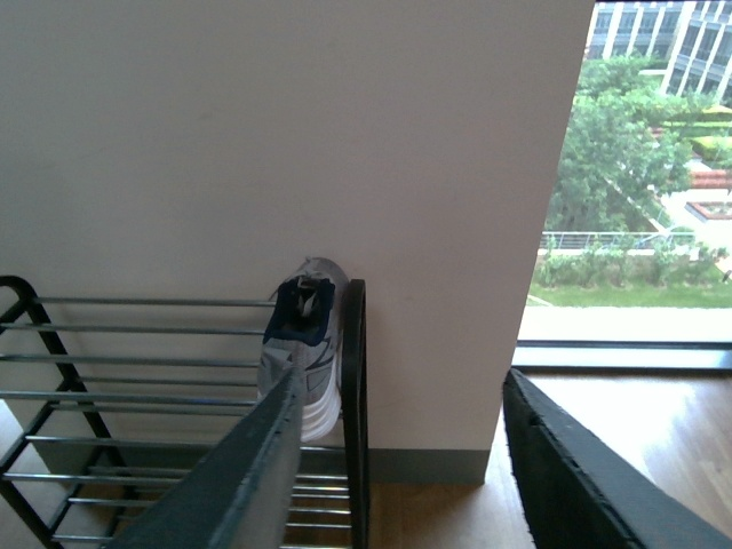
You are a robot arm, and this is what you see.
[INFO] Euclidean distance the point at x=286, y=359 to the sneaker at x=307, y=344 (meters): 0.024
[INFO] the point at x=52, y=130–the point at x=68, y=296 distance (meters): 0.251
